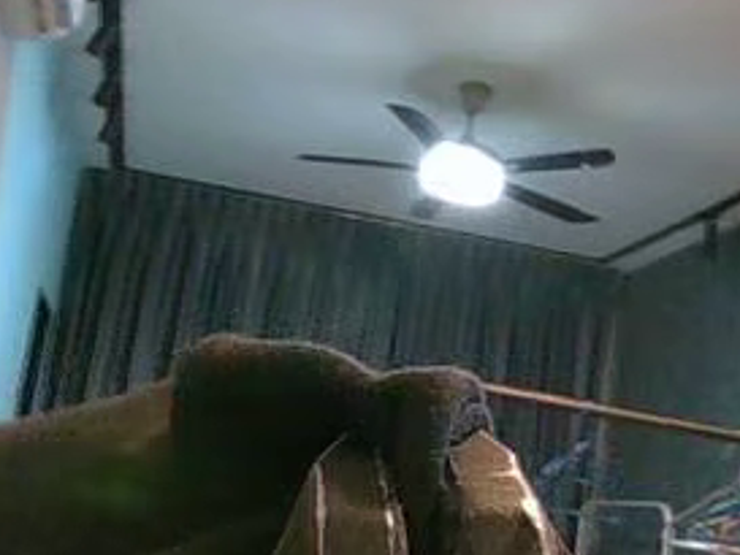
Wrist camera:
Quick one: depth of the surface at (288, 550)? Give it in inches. 3.1 inches.
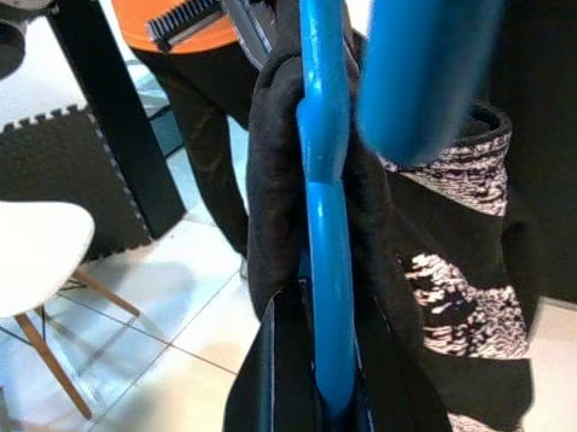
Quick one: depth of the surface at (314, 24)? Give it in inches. 2.8 inches.
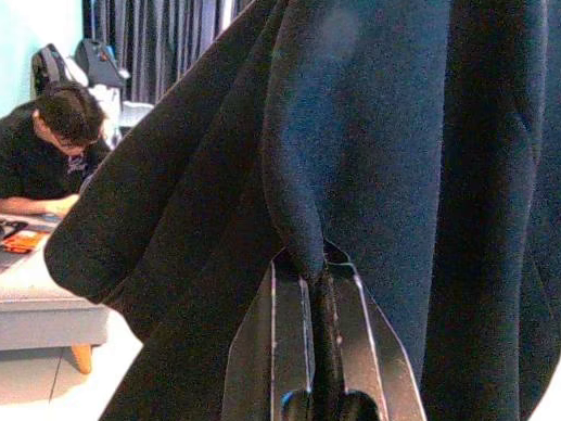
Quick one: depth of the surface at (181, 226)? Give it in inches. 5.0 inches.
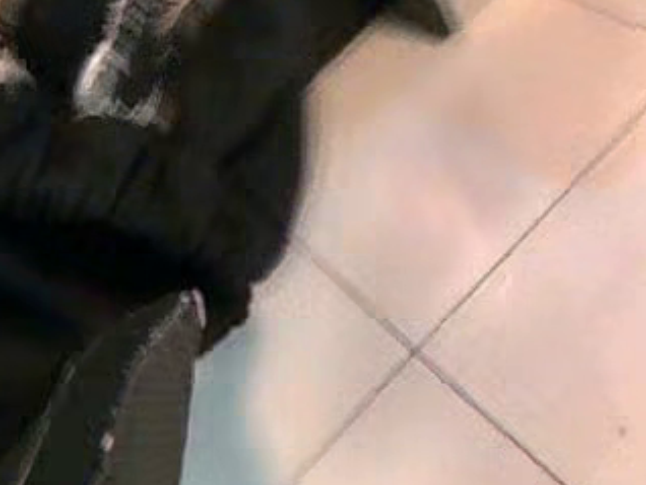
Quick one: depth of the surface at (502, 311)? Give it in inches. 36.6 inches.
